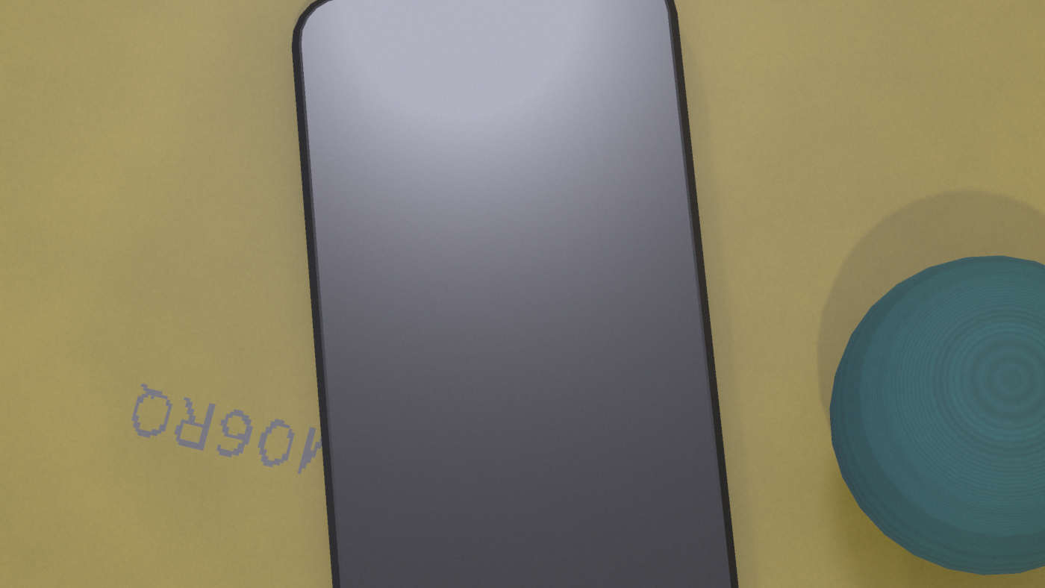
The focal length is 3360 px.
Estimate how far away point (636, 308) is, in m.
0.62
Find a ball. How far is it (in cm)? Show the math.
Location: (950, 415)
Opposite edges: (937, 265), (937, 564)
Size in the image = 564 − 265 = 299 px
Actual size ≈ 5.2 cm
Depth = focal length × actual size ÷ size in the image = 3360 × 5.2 ÷ 299 = 58.4 cm
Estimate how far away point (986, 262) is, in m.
0.59
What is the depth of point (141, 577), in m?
0.62
